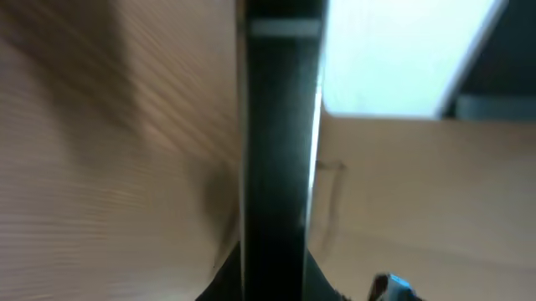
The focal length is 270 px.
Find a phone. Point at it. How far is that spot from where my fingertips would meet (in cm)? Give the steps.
Where the fingertips would meet: at (267, 247), depth ≈ 9.5 cm
Phone: at (280, 124), depth ≈ 4.7 cm
Ahead = object depth - fingertip depth = 4.7 - 9.5 = -4.8 cm
Right of the fingertips ≈ 0.3 cm
Down from the fingertips ≈ -3.8 cm
Straight-line distance = √(ahead² + right² + down²) = √((-4.8)² + 0.3² + (-3.8)²) = 6.1 cm
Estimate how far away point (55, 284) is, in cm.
19.4
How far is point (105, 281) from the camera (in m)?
0.232
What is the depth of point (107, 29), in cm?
21.0
